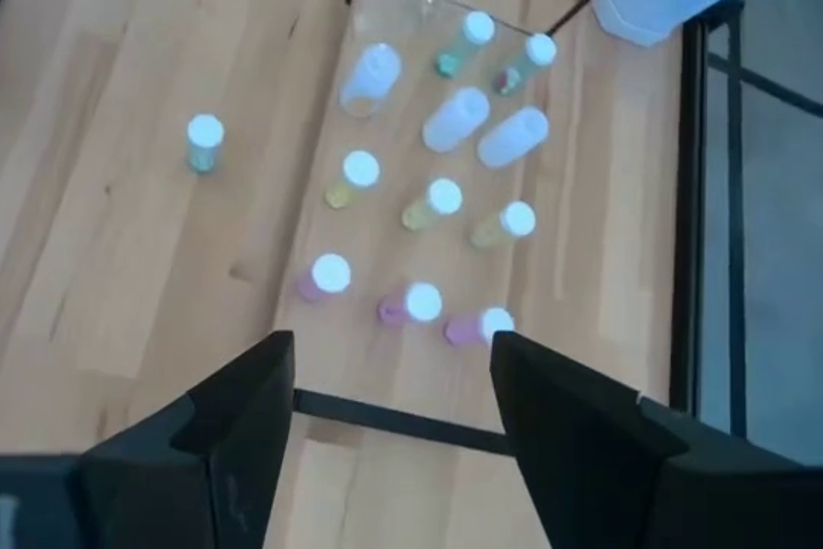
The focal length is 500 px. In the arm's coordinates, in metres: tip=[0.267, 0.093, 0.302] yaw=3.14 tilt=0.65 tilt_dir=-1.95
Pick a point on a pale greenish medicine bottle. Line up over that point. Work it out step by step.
Pale greenish medicine bottle: pixel (204, 131)
Spot straight below the gripper: (251, 383)
Gap right in the picture ≈ -0.049 m
Gap up in the picture ≈ 0.182 m
Picture right, in the arm's axes = (cos(yaw), sin(yaw)) = (cos(3.14), sin(3.14)) = (-1.000, 0.002)
Picture up, in the arm's axes = (-sin(yaw), cos(yaw)) = (-0.002, -1.000)
Move = gap right × picture right + gap up × picture up = -0.049 × (-1.000, 0.002) + 0.182 × (-0.002, -1.000) = (0.049, -0.182) m
Target = tip + move = (0.267, 0.093) + (0.049, -0.182) = (0.316, -0.089) m
Length of the move = √(0.049² + (-0.182)²) = 0.188 m
Already lined up (within 0.02 m)? 0.188 ≥ 0.02, so no
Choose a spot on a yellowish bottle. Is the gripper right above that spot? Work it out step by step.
Yellowish bottle: pixel (438, 205)
Spot straight below the gripper: (251, 383)
Gap right in the picture ≈ 0.120 m
Gap up in the picture ≈ 0.126 m
Picture right, in the arm's axes = (cos(yaw), sin(yaw)) = (cos(3.14), sin(3.14)) = (-1.000, 0.002)
Picture up, in the arm's axes = (-sin(yaw), cos(yaw)) = (-0.002, -1.000)
Move = gap right × picture right + gap up × picture up = 0.120 × (-1.000, 0.002) + 0.126 × (-0.002, -1.000) = (-0.120, -0.126) m
Target = tip + move = (0.267, 0.093) + (-0.120, -0.126) = (0.147, -0.033) m
Length of the move = √((-0.120)² + (-0.126)²) = 0.174 m
Lined up (within 0.02 m)? 0.174 ≥ 0.02, so no
